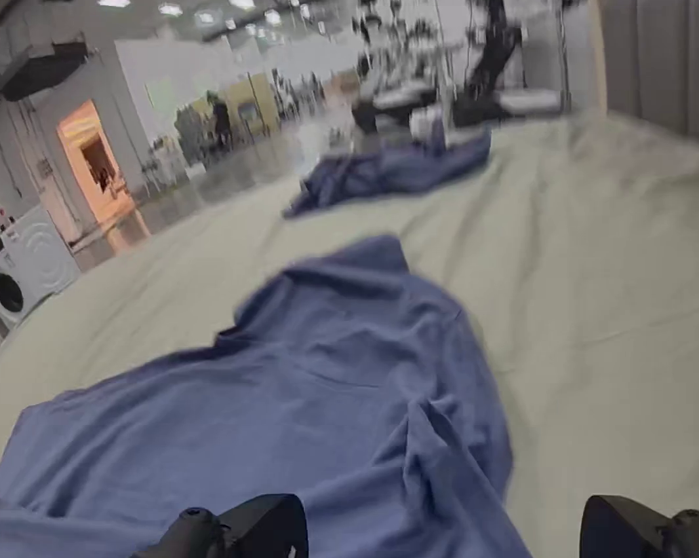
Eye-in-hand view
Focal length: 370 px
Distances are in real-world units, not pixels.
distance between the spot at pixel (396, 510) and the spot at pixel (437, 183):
465 mm
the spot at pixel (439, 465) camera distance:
171 mm
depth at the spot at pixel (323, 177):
650 mm
